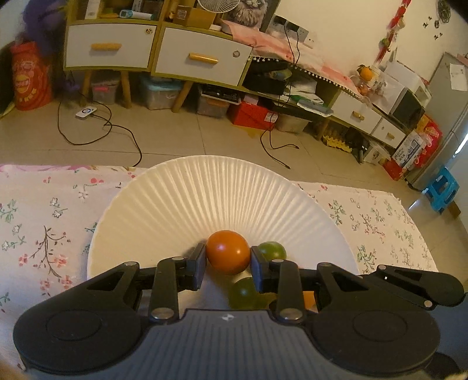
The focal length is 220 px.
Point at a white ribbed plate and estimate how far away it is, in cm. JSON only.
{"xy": [184, 199], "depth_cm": 17.6}
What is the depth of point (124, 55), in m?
0.640
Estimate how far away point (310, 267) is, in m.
0.183
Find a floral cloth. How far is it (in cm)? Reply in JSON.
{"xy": [51, 207], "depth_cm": 14.8}
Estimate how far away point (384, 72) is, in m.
1.060
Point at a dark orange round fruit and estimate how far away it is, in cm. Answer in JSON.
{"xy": [228, 251], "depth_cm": 14.1}
